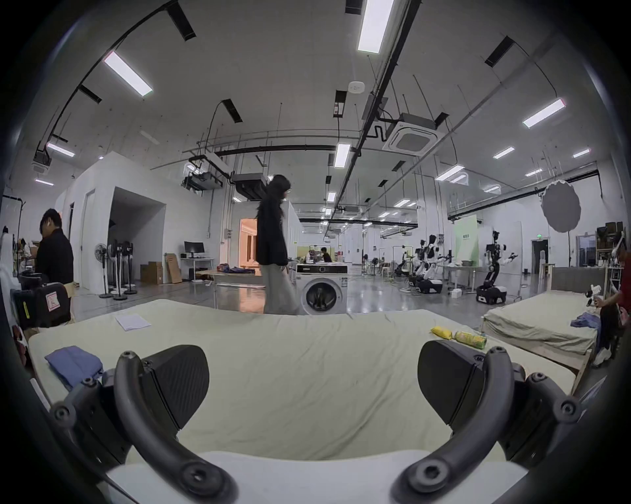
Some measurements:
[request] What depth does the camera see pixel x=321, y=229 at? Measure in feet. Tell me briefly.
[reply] It's 27 ft away.
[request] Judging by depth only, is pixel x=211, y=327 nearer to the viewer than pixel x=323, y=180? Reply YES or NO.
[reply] YES
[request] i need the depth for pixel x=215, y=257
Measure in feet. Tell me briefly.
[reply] Estimated at 20 ft.
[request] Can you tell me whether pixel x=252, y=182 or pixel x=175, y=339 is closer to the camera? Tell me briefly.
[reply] Pixel x=175, y=339 is nearer the lens.
